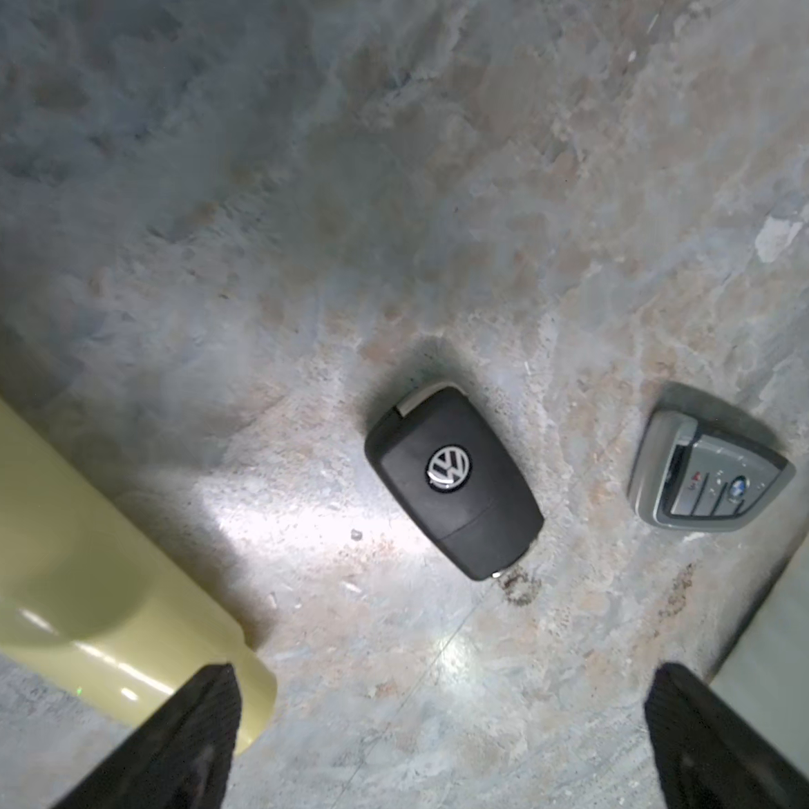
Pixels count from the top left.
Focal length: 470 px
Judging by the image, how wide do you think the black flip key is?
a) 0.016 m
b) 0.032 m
b)
